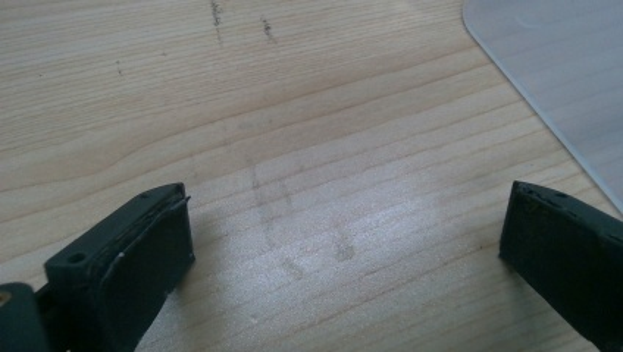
Between the spot at pixel (366,69) and the spot at pixel (55,210), the nearer to the camera turns out to be the spot at pixel (55,210).
Between the spot at pixel (238,233) and the spot at pixel (517,41), the nearer to the camera turns out to be the spot at pixel (238,233).
Between the spot at pixel (416,66) and the spot at pixel (250,235), the nearer to the camera turns out to be the spot at pixel (250,235).
The estimated distance from the spot at pixel (416,66) to the spot at pixel (517,41) is 0.05 metres.
The spot at pixel (606,135) is at a depth of 0.12 metres.
